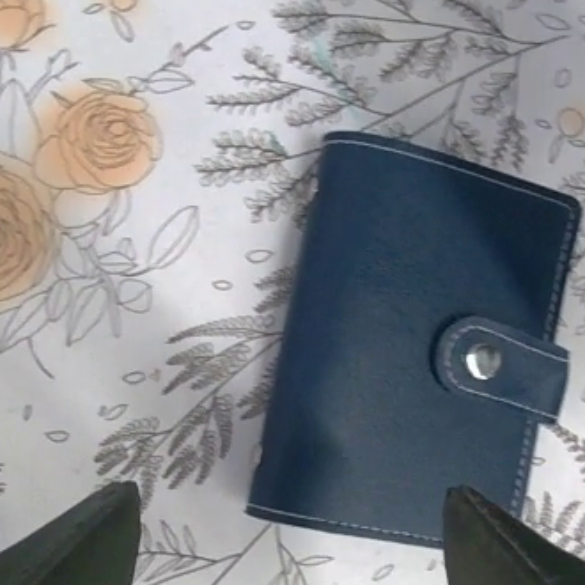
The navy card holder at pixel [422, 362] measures 8.0 centimeters across.
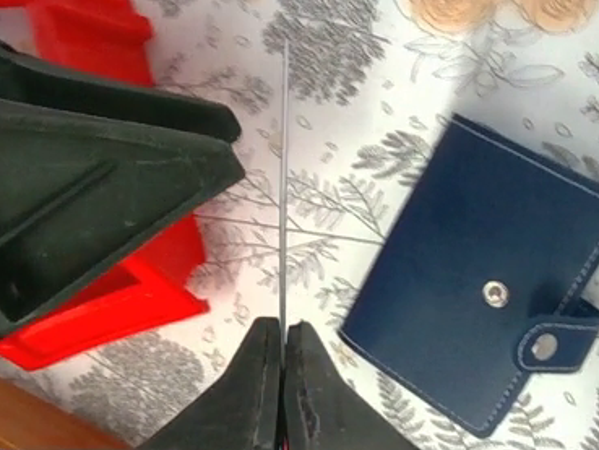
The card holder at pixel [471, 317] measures 8.4 centimeters across.
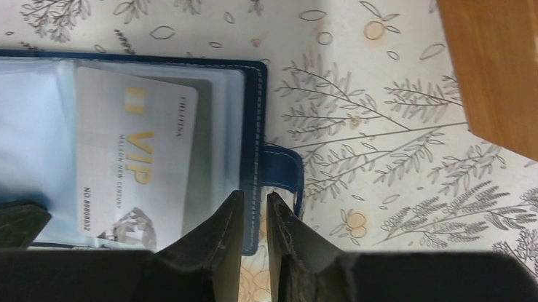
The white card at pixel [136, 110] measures 5.3 centimeters across.
